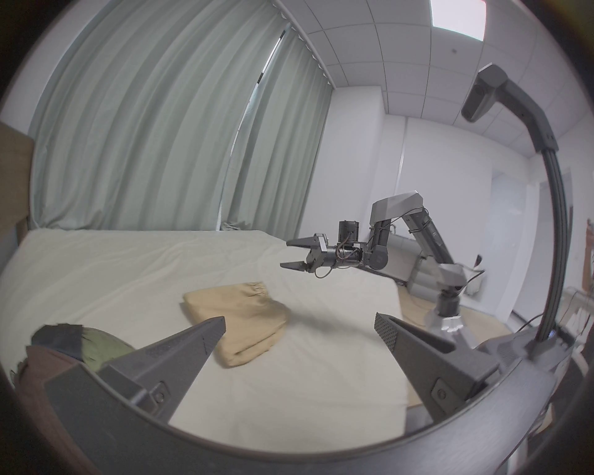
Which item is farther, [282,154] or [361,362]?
[282,154]

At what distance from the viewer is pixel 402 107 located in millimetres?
2005

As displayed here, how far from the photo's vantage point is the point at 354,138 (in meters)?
2.030

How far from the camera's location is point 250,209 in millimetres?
1617

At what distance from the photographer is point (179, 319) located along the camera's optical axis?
32.8 centimetres

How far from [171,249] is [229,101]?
118.9cm

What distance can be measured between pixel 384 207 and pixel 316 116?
89.31 inches

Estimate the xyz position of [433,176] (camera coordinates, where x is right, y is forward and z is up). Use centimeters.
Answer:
(231.7, 209.0, 103.8)

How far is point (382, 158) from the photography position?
243.6cm

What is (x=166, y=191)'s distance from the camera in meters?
0.892

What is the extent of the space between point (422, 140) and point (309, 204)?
2406 millimetres

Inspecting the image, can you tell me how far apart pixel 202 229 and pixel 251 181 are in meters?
0.644

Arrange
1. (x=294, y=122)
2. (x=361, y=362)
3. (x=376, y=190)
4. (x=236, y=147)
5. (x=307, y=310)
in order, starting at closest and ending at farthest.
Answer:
(x=361, y=362), (x=307, y=310), (x=236, y=147), (x=294, y=122), (x=376, y=190)

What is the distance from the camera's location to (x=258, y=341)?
0.327 m

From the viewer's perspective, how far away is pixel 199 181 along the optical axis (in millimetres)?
1079

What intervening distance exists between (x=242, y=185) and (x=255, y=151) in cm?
34.2

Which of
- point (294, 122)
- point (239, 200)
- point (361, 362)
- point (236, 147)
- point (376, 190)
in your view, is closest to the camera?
point (361, 362)

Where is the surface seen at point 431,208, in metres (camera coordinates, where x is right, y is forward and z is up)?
(2.226, 2.155, 0.479)

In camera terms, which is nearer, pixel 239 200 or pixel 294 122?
pixel 239 200

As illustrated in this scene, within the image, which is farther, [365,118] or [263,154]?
[365,118]

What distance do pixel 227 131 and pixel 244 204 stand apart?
67.9 centimetres

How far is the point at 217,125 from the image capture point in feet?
3.309

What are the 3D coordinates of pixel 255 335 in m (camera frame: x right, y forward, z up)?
(-0.096, 0.332, -0.228)
